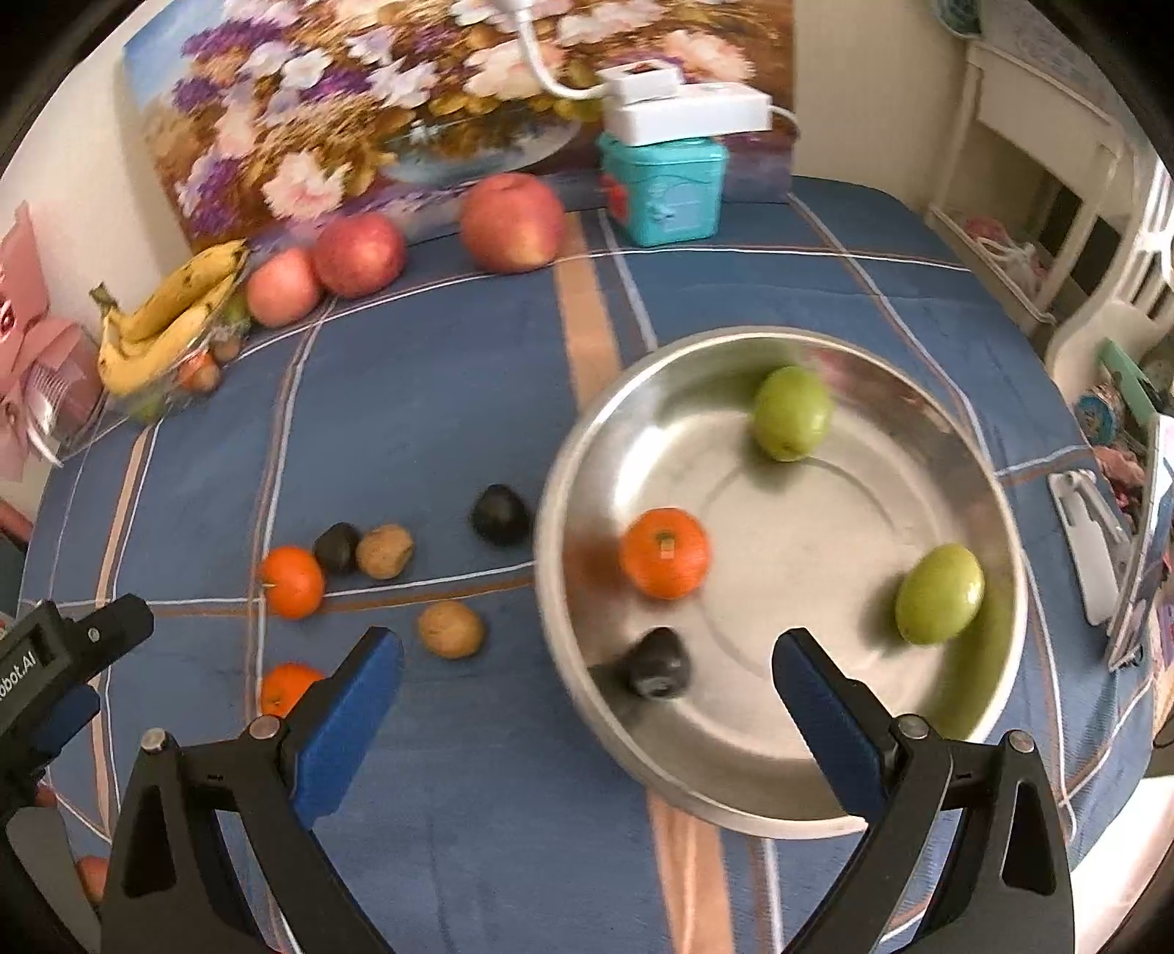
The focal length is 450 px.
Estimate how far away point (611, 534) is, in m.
0.20
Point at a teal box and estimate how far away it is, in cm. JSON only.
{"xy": [662, 190], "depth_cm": 25.5}
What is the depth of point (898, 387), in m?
0.20
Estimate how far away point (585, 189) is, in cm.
32.2
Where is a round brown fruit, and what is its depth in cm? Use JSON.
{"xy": [450, 630], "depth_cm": 16.9}
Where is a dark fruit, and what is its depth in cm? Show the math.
Position in the image: (499, 518)
Endpoints: (480, 496), (523, 540)
Size in pixels = √((523 − 480)² + (540 − 496)²) = 62 px
True size ≈ 2.7 cm
Distance from the camera = focal length × true size ÷ size in pixels = 450 × 2.7 ÷ 62 = 19.6 cm
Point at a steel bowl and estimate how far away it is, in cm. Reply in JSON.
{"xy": [813, 541], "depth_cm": 19.4}
